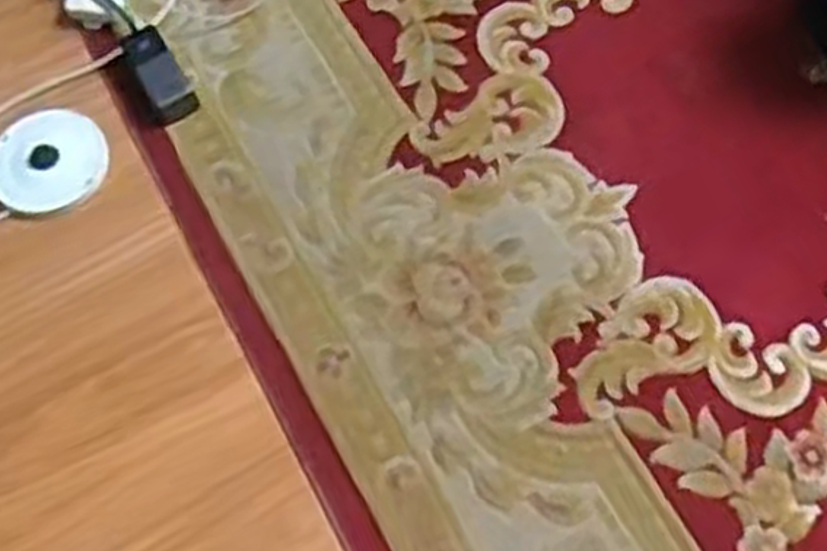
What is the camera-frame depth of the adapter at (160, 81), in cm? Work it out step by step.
Edges: (133, 29), (182, 119)
True size across the view ≈ 13.4 cm
Size in the image = √((182 - 133)² + (119 - 29)²) = 102 px
Focal length ≈ 1150 px
Depth = focal length · true size / size in the image = 1150 · 13.4 / 102 = 151.1 cm
